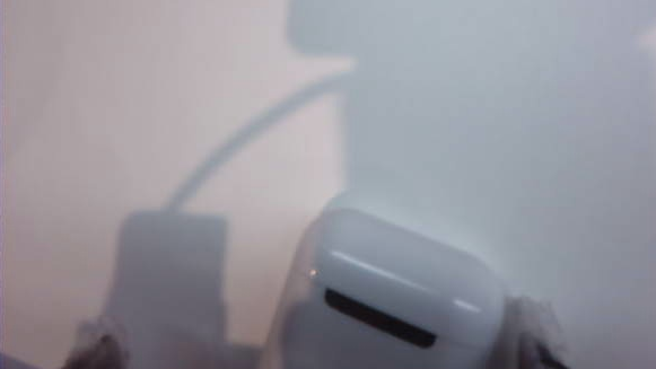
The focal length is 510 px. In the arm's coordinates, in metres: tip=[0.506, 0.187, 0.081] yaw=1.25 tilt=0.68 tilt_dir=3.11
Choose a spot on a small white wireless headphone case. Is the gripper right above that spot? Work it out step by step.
Small white wireless headphone case: at (387, 325)
Where the gripper would land: (330, 330)
Error right in the picture ~ 0.012 m
Error up in the picture ~ 0.002 m
Picture right, in the arm's axes = (cos(yaw), sin(yaw)) = (cos(1.25), sin(1.25)) = (0.315, 0.949)
Picture up, in the arm's axes = (-sin(yaw), cos(yaw)) = (-0.949, 0.315)
Move = error right * picture right + error up * picture up = 0.012 * (0.315, 0.949) + 0.002 * (-0.949, 0.315) = (0.002, 0.012) m
New position = tip + move = (0.506, 0.187) + (0.002, 0.012) = (0.508, 0.199) m
Distance to move = sqrt(0.002**2 + 0.012**2) = 0.012 m
Lined up (within 0.02 m)? 0.012 < 0.02, so yes
